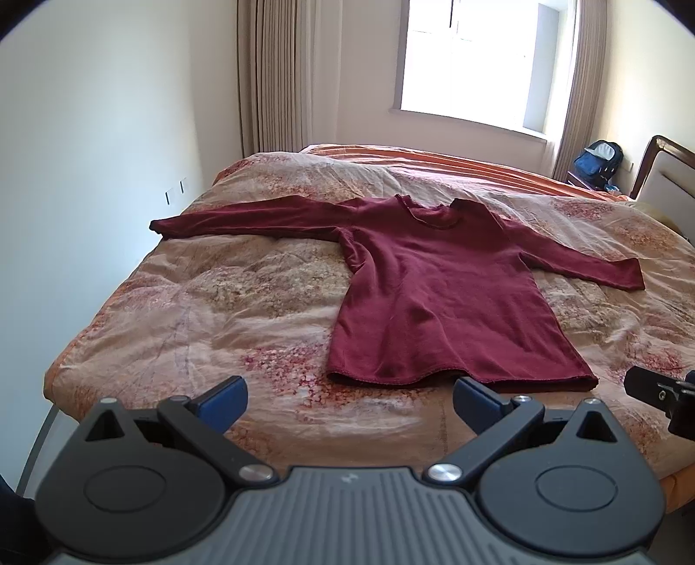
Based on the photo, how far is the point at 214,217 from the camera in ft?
2.042

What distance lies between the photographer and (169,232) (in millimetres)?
600

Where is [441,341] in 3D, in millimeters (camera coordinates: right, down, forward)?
(113, 50, 390)

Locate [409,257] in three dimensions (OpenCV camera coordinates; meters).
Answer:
(0.107, -0.080, 0.578)

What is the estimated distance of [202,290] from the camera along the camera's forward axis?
18.89 inches

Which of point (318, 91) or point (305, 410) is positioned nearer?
point (305, 410)

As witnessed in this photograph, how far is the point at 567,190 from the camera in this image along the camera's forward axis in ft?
4.652

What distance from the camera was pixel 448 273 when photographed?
571 mm

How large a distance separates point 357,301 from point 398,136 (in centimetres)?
261.7

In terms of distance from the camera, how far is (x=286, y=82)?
2.196 meters

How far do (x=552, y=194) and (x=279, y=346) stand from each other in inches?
61.26

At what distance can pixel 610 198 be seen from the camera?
1.437 meters

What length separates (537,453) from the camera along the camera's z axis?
6.0 cm

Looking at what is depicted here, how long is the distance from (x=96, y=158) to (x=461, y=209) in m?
1.439

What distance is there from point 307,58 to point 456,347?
2.676m

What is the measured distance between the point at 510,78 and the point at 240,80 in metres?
2.572

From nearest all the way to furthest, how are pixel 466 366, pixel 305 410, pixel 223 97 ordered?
pixel 305 410 < pixel 466 366 < pixel 223 97

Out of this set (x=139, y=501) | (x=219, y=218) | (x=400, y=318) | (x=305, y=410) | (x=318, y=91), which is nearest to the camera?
(x=139, y=501)

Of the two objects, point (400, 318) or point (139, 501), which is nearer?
point (139, 501)

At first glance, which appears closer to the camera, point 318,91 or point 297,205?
point 297,205

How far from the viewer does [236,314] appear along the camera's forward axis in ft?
1.475

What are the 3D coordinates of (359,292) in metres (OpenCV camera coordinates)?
(0.014, -0.013, 0.484)

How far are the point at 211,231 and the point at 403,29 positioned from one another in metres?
2.614
